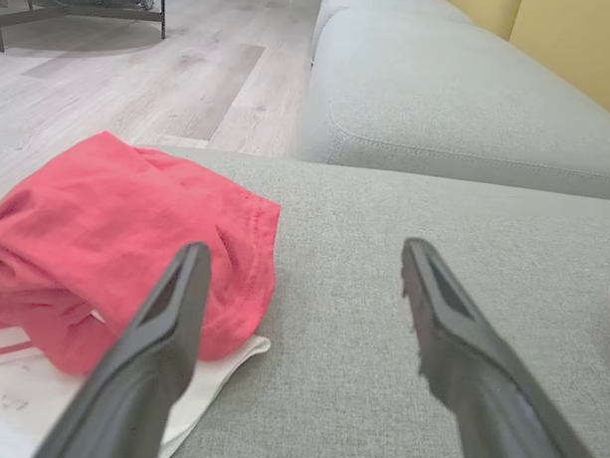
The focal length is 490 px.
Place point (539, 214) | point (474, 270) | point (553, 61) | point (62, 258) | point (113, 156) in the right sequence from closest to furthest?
point (62, 258)
point (113, 156)
point (474, 270)
point (539, 214)
point (553, 61)

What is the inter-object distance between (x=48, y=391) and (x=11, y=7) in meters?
2.50

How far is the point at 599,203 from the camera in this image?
1.534 feet

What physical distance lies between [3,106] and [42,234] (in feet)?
4.42

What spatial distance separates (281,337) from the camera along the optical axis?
277 mm

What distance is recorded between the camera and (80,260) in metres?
0.21

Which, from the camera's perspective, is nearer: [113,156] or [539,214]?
[113,156]

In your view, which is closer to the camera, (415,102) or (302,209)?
(302,209)

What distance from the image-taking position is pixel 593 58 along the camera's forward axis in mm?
988

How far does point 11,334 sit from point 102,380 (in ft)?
0.72

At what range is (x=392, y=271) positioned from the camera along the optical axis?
0.34 metres

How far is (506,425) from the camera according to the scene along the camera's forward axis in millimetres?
67

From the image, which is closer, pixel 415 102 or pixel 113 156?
pixel 113 156

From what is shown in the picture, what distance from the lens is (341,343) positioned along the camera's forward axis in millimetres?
278

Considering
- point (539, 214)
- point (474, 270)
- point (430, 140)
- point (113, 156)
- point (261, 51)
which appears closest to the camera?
point (113, 156)

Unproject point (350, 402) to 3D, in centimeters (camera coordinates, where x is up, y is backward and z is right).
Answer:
(-8.4, -24.9, 2.2)

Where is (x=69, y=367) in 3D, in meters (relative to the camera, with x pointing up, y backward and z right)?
(-0.064, -0.232, -0.110)

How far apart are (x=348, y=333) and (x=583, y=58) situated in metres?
1.03

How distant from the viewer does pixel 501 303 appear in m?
0.32

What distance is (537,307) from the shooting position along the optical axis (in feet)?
1.05

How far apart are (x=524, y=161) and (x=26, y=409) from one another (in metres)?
0.61

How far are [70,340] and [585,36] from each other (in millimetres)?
1176

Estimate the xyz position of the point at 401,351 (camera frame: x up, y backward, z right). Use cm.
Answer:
(-6.7, -27.8, 5.3)
